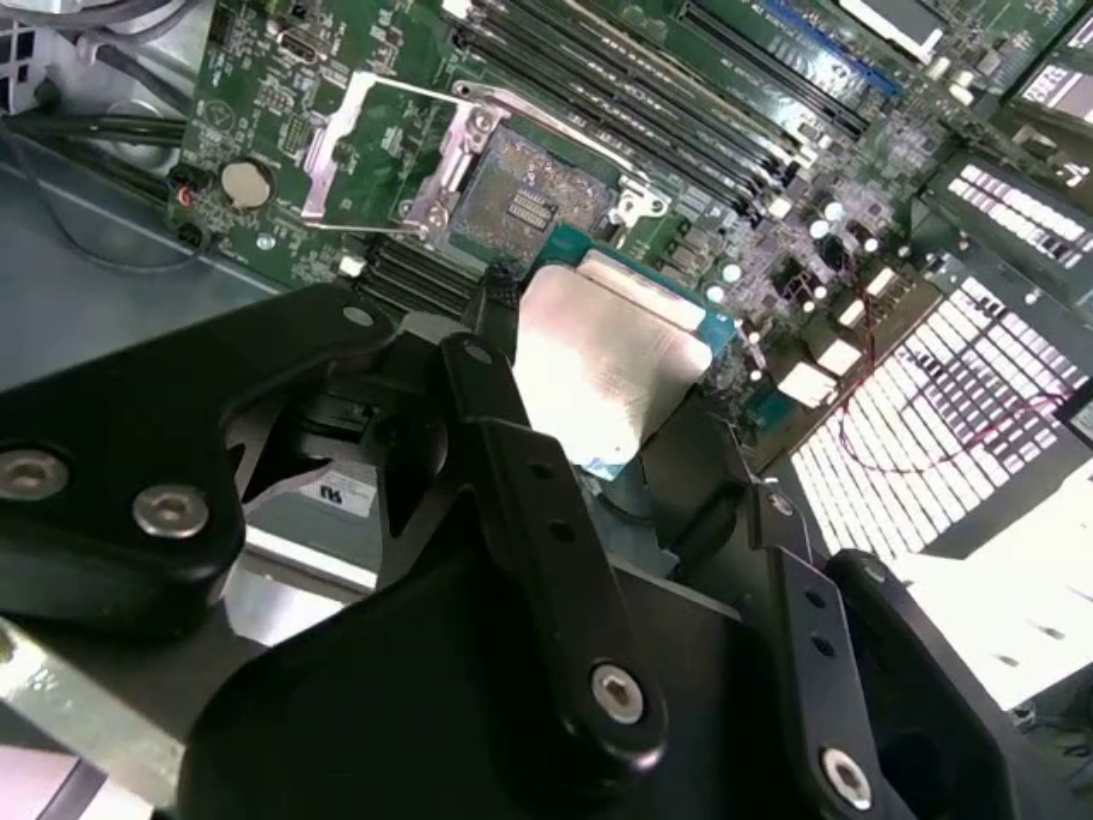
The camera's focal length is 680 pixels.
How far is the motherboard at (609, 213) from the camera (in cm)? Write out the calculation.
Actual size ≈ 32.9 cm
Edge pixels: (171, 213), (909, 213)
Size in the image = 909 − 171 = 738 px
Depth = focal length × actual size / size in the image = 680 × 32.9 / 738 = 30.3 cm
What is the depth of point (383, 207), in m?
0.30
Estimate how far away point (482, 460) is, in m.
0.09
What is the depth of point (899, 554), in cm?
24.3
